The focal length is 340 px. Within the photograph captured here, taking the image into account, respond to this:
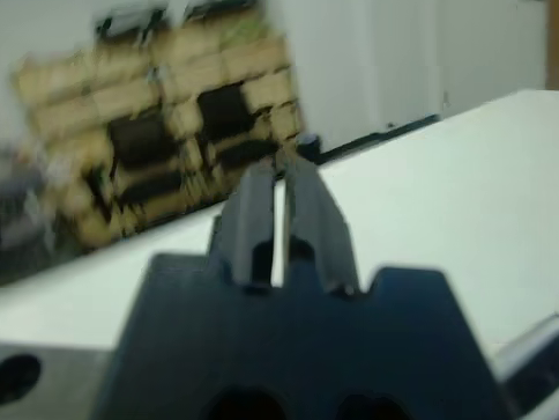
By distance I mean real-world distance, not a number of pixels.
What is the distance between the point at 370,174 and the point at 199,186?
1.941 metres

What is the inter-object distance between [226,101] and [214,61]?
0.422 metres

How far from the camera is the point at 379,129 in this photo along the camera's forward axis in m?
2.935

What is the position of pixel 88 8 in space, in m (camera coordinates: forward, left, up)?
(2.418, 1.397, 1.470)

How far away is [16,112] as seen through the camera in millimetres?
2559

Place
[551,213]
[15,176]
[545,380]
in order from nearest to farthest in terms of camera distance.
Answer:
[545,380] < [551,213] < [15,176]

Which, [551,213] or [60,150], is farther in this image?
[60,150]

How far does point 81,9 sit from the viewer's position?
2407mm

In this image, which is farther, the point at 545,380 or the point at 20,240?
the point at 20,240

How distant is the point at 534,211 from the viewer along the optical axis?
1.369ft

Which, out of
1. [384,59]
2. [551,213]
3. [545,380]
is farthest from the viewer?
[384,59]

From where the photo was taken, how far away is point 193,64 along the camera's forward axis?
2.484 meters

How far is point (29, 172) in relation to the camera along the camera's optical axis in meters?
2.121

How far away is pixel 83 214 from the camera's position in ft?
7.775

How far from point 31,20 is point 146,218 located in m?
1.674

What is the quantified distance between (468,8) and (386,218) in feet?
8.324

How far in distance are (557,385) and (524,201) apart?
28.9cm

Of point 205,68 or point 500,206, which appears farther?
point 205,68

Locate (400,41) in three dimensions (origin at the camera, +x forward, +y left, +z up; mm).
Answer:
(2665, -961, 1344)

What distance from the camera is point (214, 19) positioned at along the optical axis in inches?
95.62

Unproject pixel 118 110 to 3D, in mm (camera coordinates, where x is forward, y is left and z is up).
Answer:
(2452, 1174, 725)

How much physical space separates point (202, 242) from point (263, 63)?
2.364 m

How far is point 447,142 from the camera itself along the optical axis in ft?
2.242
